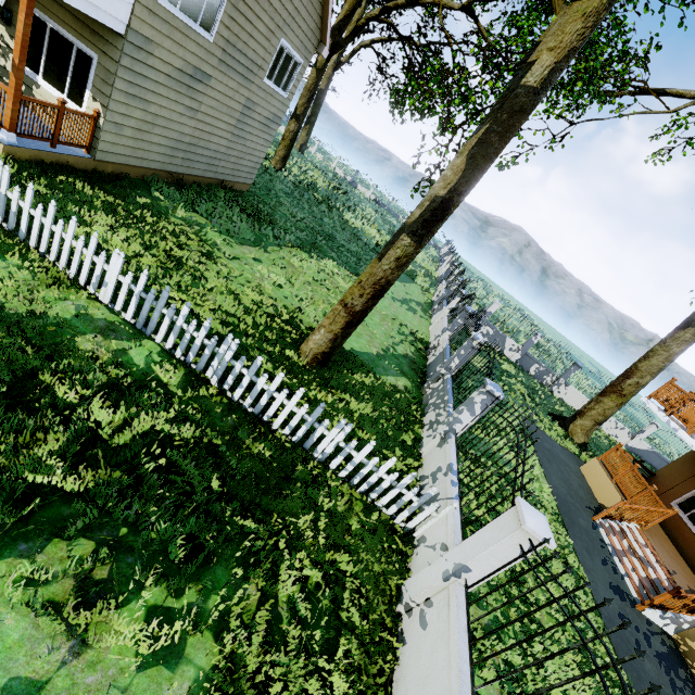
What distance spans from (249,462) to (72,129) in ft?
28.8

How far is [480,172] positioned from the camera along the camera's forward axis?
6.05 m

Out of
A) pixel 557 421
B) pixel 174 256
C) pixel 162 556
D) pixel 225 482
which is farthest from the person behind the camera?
pixel 557 421

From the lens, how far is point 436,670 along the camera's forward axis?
3848 millimetres

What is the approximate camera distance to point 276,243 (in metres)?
13.0

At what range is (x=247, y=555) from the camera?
4.43 m

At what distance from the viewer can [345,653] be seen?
4.24m

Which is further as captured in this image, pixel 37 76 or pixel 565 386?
pixel 565 386

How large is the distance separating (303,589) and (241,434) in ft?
7.48

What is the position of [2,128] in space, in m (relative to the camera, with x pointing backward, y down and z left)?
(-6.94, -4.37, 6.89)

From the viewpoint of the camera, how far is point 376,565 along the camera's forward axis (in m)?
5.13

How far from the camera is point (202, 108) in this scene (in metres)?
10.6

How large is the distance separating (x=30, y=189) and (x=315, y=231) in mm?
13235

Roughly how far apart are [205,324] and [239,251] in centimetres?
577

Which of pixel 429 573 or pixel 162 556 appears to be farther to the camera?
pixel 429 573

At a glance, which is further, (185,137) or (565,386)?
(565,386)

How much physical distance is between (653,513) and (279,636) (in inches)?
497

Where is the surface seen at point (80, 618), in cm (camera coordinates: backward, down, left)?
(-312, 244, 240)

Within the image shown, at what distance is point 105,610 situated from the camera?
126 inches

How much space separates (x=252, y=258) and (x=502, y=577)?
10.1 m

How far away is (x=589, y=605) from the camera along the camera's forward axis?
7.85m

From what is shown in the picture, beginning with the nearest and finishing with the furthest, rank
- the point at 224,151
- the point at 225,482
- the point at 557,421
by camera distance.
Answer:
the point at 225,482 < the point at 224,151 < the point at 557,421

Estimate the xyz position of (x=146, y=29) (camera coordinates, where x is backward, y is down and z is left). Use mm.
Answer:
(-7777, -7109, 4508)
